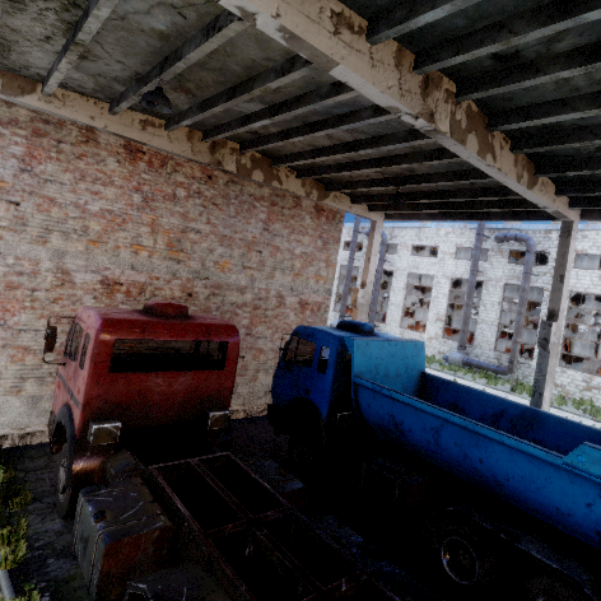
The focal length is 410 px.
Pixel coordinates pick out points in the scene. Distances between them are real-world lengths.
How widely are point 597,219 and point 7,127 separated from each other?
14316mm

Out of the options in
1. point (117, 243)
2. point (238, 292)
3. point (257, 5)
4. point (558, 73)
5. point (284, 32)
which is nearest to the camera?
point (257, 5)

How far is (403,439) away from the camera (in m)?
8.57

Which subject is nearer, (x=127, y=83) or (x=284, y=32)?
(x=284, y=32)

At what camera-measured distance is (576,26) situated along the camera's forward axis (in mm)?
4398

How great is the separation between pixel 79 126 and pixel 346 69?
7.88 meters

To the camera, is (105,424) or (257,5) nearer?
(257,5)

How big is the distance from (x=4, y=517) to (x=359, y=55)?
29.8 feet

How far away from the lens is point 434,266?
1341 inches

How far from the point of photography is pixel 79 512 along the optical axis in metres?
6.16

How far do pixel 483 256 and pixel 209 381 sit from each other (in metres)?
43.9

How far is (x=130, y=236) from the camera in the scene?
36.3 feet

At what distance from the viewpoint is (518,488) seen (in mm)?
6534

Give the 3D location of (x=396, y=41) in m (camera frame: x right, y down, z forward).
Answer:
(1.33, -3.58, 5.31)

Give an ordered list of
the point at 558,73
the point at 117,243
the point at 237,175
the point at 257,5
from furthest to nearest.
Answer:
the point at 237,175 → the point at 117,243 → the point at 558,73 → the point at 257,5

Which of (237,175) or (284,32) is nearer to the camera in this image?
(284,32)

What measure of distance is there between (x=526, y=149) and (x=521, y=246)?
24291mm

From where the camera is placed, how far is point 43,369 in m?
10.4

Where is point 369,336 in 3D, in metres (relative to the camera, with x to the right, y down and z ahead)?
(1.86, 0.92, 10.68)

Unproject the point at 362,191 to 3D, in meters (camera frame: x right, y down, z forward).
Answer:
(2.16, -3.78, 13.68)

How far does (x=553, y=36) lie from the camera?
4.66m

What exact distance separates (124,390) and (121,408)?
33 cm

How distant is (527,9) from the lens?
14.0ft
